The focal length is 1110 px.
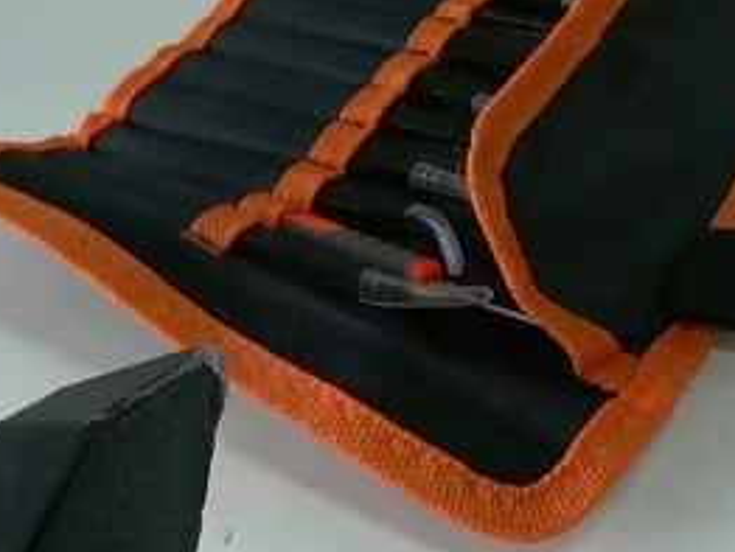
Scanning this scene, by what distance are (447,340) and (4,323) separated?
0.09 meters

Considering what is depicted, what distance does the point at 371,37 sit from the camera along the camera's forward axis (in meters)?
0.28

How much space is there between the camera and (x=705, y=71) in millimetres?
255

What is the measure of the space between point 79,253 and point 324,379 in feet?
0.19

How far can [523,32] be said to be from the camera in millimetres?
277

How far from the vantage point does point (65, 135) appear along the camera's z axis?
271mm

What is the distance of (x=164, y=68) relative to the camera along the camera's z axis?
28.8 centimetres

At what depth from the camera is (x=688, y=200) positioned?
0.744 feet

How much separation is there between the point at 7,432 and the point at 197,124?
0.20 meters

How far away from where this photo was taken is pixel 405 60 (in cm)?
27.2

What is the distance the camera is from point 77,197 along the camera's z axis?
9.80 inches

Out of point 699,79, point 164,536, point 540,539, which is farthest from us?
point 699,79

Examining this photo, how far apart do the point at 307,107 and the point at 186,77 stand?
0.04 m

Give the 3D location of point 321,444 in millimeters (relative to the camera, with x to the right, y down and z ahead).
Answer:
(-8, 30, 203)

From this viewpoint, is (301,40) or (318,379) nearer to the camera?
(318,379)

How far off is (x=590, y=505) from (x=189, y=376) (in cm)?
10.7

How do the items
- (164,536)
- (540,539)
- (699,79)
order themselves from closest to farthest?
(164,536) < (540,539) < (699,79)

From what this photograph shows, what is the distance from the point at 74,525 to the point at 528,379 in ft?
0.46

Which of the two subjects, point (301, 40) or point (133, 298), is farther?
point (301, 40)

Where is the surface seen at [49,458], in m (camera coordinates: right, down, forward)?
(-0.020, 0.012, 0.074)

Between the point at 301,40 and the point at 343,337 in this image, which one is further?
the point at 301,40

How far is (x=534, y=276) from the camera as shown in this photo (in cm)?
21.3

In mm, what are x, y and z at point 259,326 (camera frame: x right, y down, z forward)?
(-21, 10, 220)
